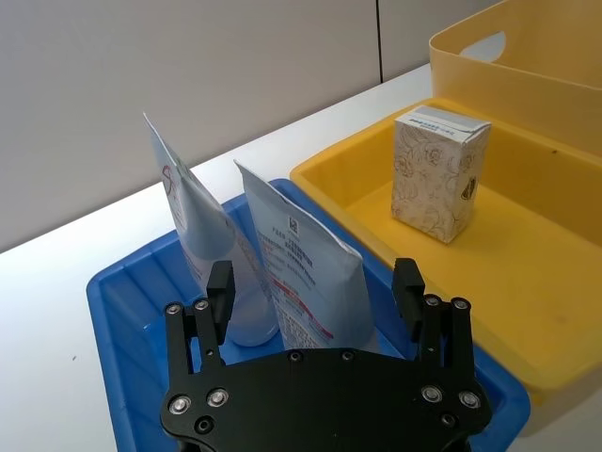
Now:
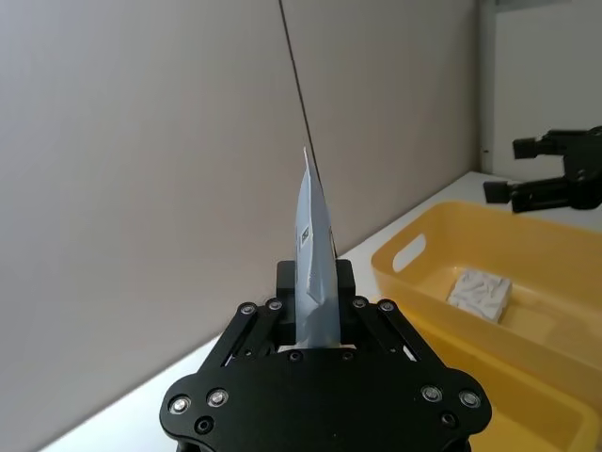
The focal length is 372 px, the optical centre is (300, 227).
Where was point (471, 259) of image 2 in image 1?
[559, 77]
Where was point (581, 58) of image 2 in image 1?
out of view
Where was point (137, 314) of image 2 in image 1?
[141, 97]
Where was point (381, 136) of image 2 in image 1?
out of view
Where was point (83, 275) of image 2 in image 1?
[69, 22]
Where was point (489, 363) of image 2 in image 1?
[573, 158]
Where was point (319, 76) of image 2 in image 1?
out of view
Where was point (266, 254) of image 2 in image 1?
[298, 56]
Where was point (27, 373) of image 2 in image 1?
[17, 135]
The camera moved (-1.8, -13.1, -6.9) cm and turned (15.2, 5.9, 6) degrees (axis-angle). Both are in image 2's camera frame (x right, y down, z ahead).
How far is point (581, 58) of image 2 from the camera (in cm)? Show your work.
In image 1: out of view, so can't triangulate
Estimated depth ≈ 59.7 cm
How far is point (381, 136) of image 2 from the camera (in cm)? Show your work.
In image 1: out of view, so can't triangulate
Estimated depth ≈ 66.0 cm
